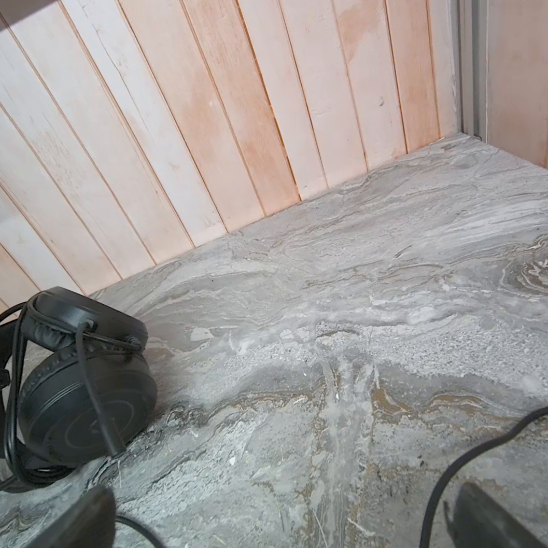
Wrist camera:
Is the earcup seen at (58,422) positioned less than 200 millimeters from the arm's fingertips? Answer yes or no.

No

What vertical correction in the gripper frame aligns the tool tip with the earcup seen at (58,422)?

Down by 111 millimeters

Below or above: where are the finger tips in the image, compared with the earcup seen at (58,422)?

Below

